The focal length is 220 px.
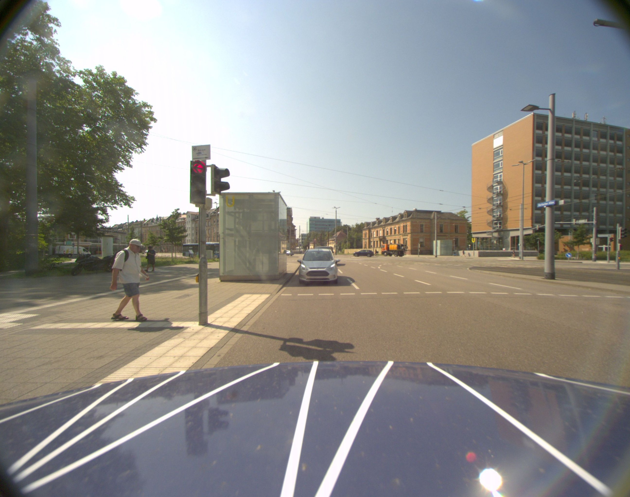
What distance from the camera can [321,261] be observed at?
34.2 ft

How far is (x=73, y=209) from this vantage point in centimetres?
1398

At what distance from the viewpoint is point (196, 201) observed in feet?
13.4

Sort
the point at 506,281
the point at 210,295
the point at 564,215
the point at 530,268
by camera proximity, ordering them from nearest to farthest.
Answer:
the point at 210,295 < the point at 506,281 < the point at 530,268 < the point at 564,215

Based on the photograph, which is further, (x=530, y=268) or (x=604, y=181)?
(x=604, y=181)

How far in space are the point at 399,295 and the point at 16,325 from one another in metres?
9.97

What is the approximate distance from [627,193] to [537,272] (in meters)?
94.8

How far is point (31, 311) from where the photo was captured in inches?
238

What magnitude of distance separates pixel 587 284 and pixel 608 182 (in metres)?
95.4

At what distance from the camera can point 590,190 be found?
63.7 metres

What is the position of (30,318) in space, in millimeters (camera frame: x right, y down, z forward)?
(-7105, 1690, 5511)

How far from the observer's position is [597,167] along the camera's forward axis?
212 feet

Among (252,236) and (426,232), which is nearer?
(252,236)

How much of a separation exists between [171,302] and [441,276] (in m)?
13.3

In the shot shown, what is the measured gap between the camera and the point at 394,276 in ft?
42.6

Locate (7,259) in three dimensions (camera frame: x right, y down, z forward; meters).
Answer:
(-24.85, 0.72, 17.79)

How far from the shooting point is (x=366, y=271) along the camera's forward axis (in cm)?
1546

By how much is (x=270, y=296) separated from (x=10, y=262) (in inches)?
963

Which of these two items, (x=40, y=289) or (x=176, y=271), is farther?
(x=176, y=271)

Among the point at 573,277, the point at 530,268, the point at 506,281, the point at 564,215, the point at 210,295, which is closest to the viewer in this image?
the point at 210,295

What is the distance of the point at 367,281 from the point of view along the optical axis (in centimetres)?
1075

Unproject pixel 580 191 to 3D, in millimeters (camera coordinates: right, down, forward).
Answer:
(75589, -16931, 63221)

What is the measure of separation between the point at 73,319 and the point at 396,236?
77.3 m
